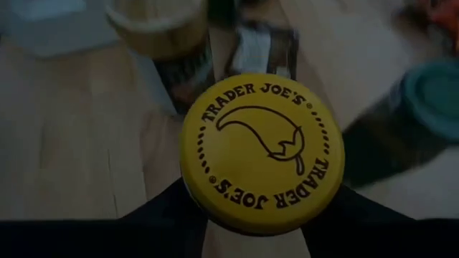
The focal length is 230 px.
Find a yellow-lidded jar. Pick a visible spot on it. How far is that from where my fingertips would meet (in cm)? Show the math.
Where the fingertips would meet: pixel (253, 170), depth ≈ 10.9 cm
Yellow-lidded jar: pixel (262, 150), depth ≈ 6.6 cm
Forward = object depth - fingertip depth = 6.6 - 10.9 = -4.3 cm
Right of the fingertips ≈ -0.2 cm
Down from the fingertips ≈ -1.3 cm
Total distance = √(forward² + right² + down²) = √((-4.3)² + (-0.2)² + (-1.3)²) = 4.5 cm
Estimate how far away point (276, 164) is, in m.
0.065
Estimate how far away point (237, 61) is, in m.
0.234
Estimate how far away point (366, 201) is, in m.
0.068
